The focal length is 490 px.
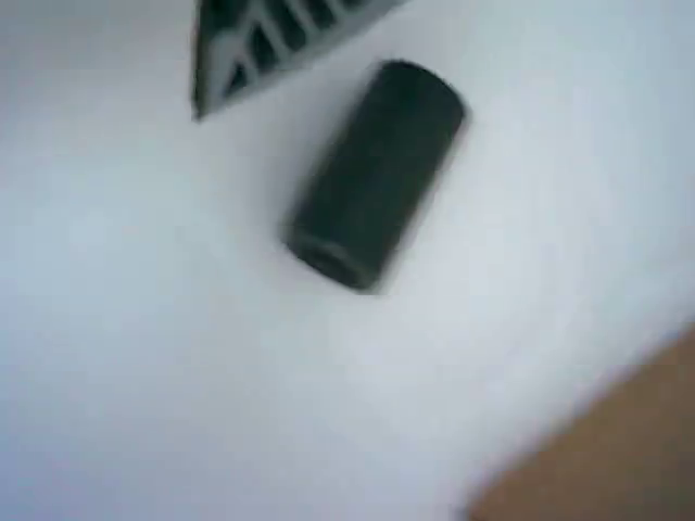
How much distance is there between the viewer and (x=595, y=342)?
148 millimetres

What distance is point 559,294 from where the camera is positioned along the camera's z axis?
0.504ft

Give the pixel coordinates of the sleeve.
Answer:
[375,175]

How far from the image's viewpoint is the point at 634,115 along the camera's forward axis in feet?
0.49

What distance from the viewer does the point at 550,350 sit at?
153 millimetres

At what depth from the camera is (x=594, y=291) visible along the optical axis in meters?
0.15

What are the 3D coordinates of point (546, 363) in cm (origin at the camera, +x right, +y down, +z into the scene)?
(5.9, 3.2, 15.3)

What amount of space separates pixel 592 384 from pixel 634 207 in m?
0.05

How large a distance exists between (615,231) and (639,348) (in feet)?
0.12

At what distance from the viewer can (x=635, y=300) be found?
5.71 inches

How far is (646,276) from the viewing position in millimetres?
144

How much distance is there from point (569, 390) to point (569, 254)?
0.04 meters

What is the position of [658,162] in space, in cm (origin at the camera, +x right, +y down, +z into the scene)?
(8.8, -2.9, 14.5)

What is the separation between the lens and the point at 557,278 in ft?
0.51
